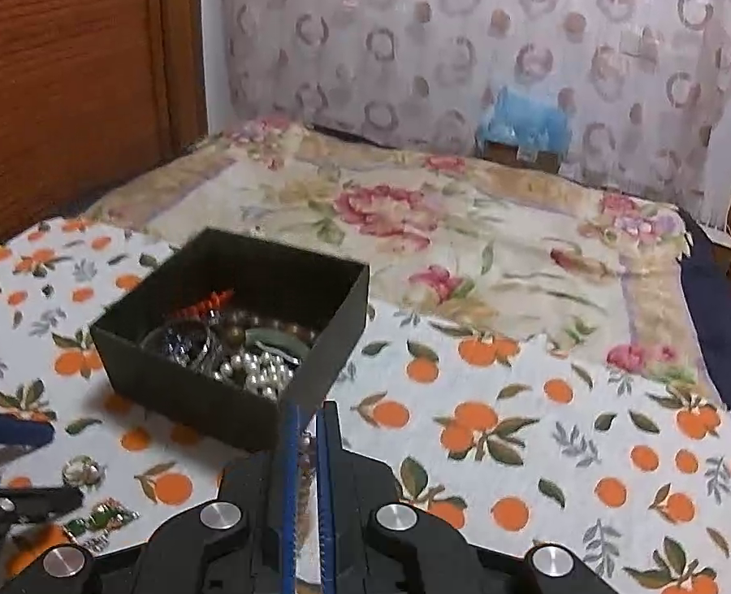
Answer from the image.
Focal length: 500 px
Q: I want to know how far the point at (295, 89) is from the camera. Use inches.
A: 84.7 in
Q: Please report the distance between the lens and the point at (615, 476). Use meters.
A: 0.260 m
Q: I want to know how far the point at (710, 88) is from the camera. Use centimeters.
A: 150.3 cm
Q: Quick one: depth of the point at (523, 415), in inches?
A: 11.8 in
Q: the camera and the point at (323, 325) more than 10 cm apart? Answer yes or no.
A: yes
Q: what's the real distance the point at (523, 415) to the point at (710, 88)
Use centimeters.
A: 196.8 cm
